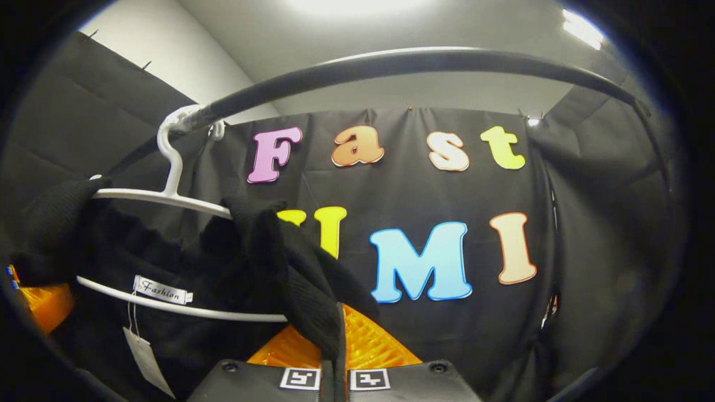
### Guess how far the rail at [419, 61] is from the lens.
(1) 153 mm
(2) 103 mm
(2) 103 mm

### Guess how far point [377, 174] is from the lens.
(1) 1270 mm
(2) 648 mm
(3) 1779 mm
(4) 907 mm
(4) 907 mm

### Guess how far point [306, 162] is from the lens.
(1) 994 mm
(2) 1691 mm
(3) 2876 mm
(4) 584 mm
(1) 994 mm

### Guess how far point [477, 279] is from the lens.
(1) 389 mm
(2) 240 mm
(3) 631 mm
(3) 631 mm

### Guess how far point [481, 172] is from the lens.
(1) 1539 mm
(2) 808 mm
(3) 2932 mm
(2) 808 mm

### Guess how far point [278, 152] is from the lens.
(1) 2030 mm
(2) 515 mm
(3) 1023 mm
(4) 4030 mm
(3) 1023 mm

